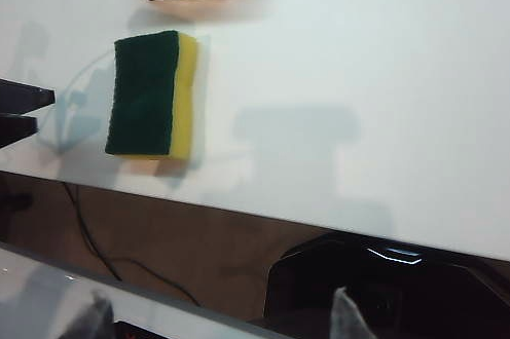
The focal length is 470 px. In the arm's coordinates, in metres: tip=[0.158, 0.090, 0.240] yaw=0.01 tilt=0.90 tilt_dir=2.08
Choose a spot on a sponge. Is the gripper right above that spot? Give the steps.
Sponge: at (151, 93)
Where the gripper would land: (447, 248)
Gap right in the picture ≈ -0.217 m
Gap up in the picture ≈ 0.112 m
Picture right, in the arm's axes = (cos(yaw), sin(yaw)) = (cos(0.01), sin(0.01)) = (1.000, 0.010)
Picture up, in the arm's axes = (-sin(yaw), cos(yaw)) = (-0.010, 1.000)
Move = gap right · picture right + gap up · picture up = -0.217 · (1.000, 0.010) + 0.112 · (-0.010, 1.000) = (-0.218, 0.110) m
Target = tip + move = (0.158, 0.090) + (-0.218, 0.110) = (-0.060, 0.200) m
Distance to move = √((-0.218)² + 0.110²) = 0.244 m
Lined up (within 0.02 m)? 0.244 ≥ 0.02, so no
